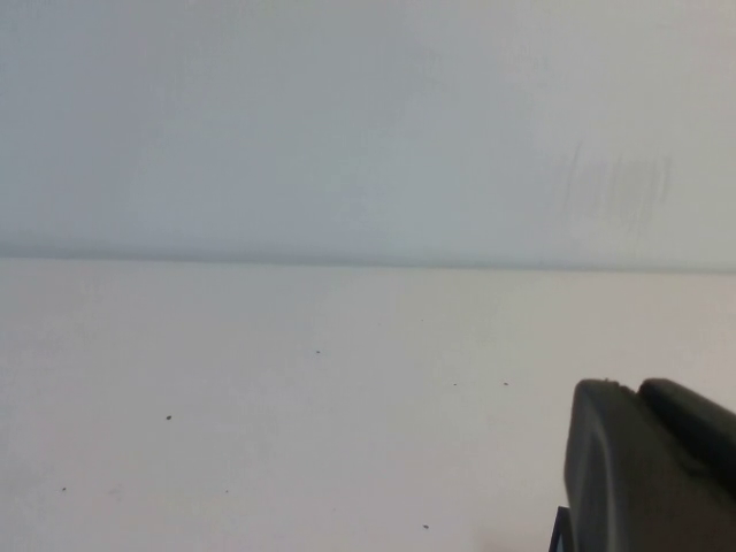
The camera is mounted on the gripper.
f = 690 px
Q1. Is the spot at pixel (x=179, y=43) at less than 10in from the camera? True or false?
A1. false

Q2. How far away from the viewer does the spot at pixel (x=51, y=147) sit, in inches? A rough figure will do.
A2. It's roughly 28in from the lens.

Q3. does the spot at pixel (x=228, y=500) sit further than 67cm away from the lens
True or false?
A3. false

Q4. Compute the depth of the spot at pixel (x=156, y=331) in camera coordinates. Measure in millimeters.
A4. The depth is 640mm.

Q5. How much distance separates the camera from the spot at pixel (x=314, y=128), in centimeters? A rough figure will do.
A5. Estimated at 70cm.

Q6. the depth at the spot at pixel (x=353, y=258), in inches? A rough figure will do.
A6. I'd estimate 31in.

